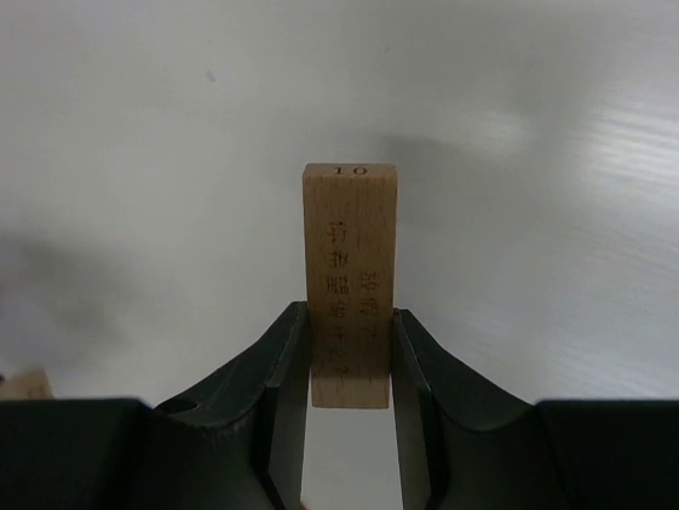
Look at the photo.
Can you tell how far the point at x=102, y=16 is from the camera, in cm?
Approx. 24.3 cm.

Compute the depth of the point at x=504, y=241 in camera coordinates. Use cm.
Approx. 19.6 cm.

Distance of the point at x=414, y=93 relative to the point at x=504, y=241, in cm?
Approx. 7.2 cm.

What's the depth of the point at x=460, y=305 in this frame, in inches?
Approx. 8.3 in.

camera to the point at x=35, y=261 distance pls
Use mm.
Approx. 317 mm.

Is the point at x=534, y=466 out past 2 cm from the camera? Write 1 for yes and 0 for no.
1

